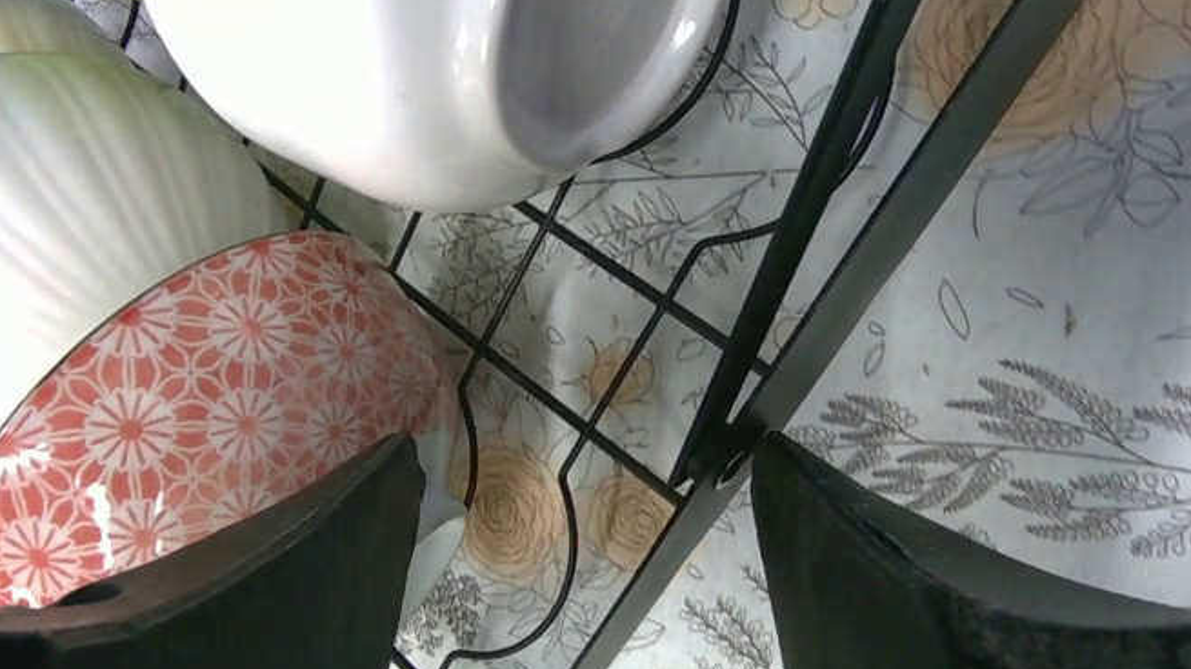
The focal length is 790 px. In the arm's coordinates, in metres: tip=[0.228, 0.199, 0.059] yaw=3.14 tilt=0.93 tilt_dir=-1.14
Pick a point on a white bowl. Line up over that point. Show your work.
White bowl: pixel (31, 180)
Going straight down, the gripper lands at: (695, 412)
Gap right in the image: about -0.090 m
Gap up in the image: about 0.052 m
Image right, in the arm's axes = (cos(yaw), sin(yaw)) = (cos(3.14), sin(3.14)) = (-1.000, 0.002)
Image up, in the arm's axes = (-sin(yaw), cos(yaw)) = (-0.002, -1.000)
Move = gap right * image right + gap up * image up = -0.090 * (-1.000, 0.002) + 0.052 * (-0.002, -1.000) = (0.090, -0.052) m
New position = tip + move = (0.228, 0.199) + (0.090, -0.052) = (0.318, 0.147) m
Length of the move = sqrt(0.090^2 + (-0.052)^2) = 0.104 m
Lined up to begin with (within 0.02 m)? 0.104 >= 0.02, so no
